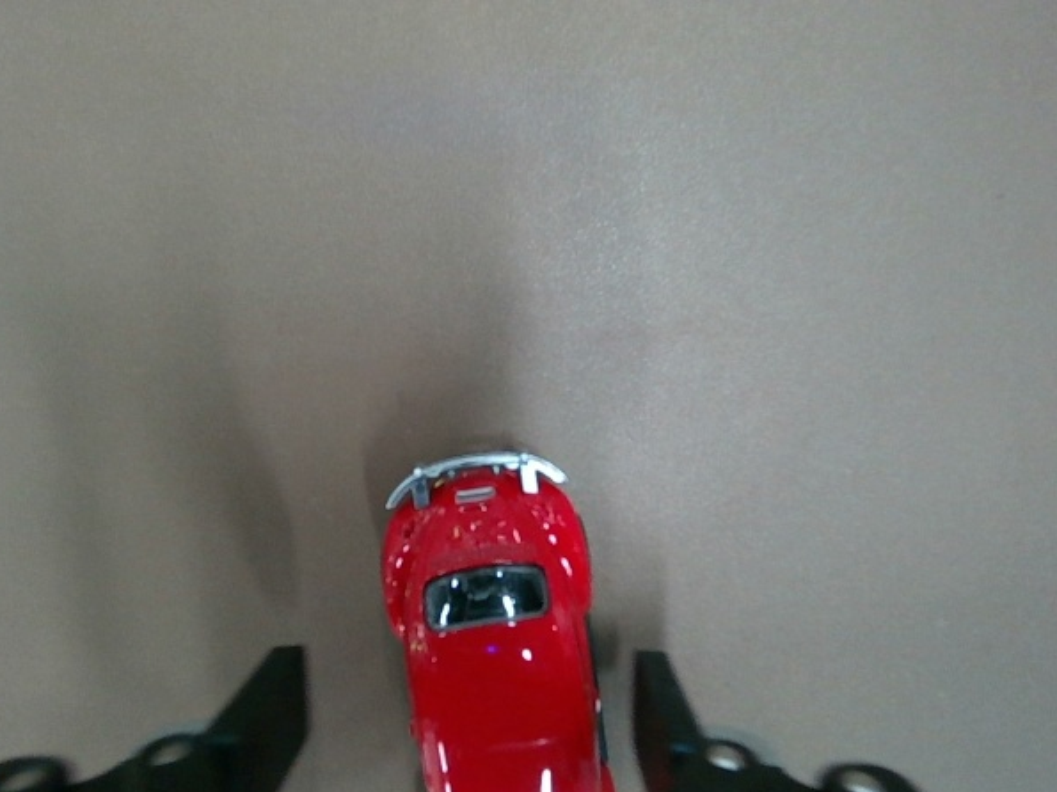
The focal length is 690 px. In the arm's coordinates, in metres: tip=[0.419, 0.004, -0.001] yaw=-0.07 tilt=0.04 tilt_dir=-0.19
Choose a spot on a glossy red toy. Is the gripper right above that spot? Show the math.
Glossy red toy: at (496, 684)
Where the gripper would land: (476, 679)
Error right in the image ~ 0.005 m
Error up in the image ~ 0.013 m
Image right, in the arm's axes = (cos(yaw), sin(yaw)) = (cos(-0.07), sin(-0.07)) = (0.998, -0.070)
Image up, in the arm's axes = (-sin(yaw), cos(yaw)) = (0.070, 0.998)
Move = error right * image right + error up * image up = 0.005 * (0.998, -0.070) + 0.013 * (0.070, 0.998) = (0.006, 0.013) m
Target = tip + move = (0.419, 0.004) + (0.006, 0.013) = (0.425, 0.017) m
Distance to move = sqrt(0.006**2 + 0.013**2) = 0.014 m
Lined up (within 0.02 m)? 0.014 < 0.02, so yes
